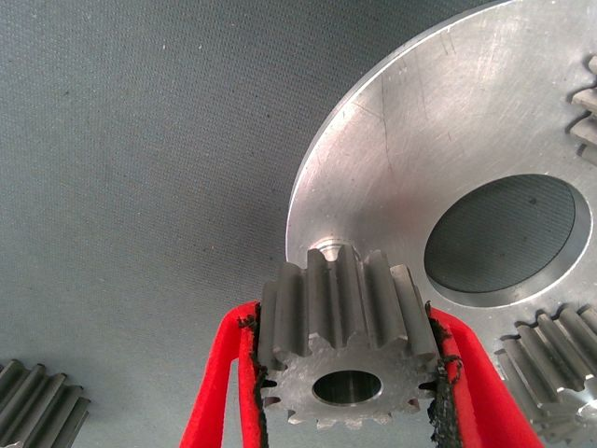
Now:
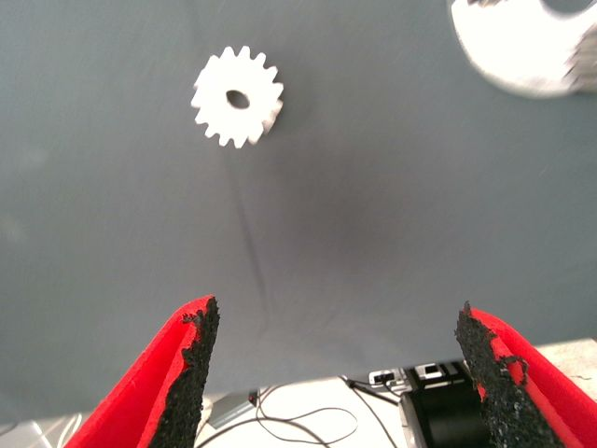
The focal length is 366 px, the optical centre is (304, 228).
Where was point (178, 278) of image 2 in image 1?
out of view
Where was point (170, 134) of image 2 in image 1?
out of view
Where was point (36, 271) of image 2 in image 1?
out of view
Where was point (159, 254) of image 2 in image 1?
out of view
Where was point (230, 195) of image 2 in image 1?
out of view
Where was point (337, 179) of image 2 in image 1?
out of view
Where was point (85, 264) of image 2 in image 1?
out of view
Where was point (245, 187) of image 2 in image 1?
out of view
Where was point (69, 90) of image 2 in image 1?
out of view
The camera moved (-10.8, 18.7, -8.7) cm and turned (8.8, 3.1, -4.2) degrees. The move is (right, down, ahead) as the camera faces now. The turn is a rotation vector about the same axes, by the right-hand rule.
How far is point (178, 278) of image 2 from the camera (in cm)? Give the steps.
Match in image 1: out of view, so can't triangulate
Depth ≈ 29.0 cm
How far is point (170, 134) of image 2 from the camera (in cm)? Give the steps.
Match in image 1: out of view, so can't triangulate
Depth ≈ 24.5 cm
